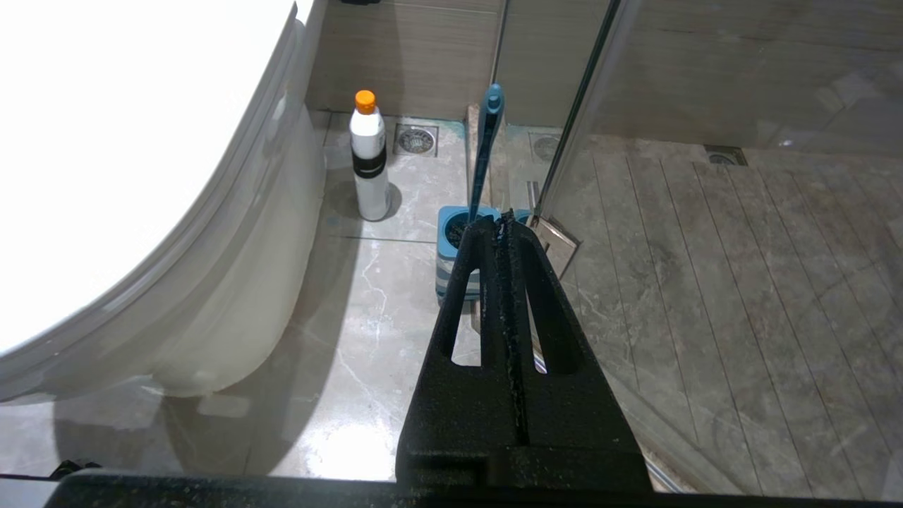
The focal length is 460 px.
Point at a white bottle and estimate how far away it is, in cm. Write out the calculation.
Pixel: (368, 125)
Edges: (352, 157), (386, 154)
Apparent span = √((386 - 352)² + (157 - 154)²) = 34 px
Real span ≈ 5.8 cm
Distance from the camera = focal length × real span / apparent span = 460 × 5.8 / 34 = 78.5 cm
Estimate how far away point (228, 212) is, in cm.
43.8
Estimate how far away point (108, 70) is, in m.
0.458
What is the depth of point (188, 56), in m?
0.476
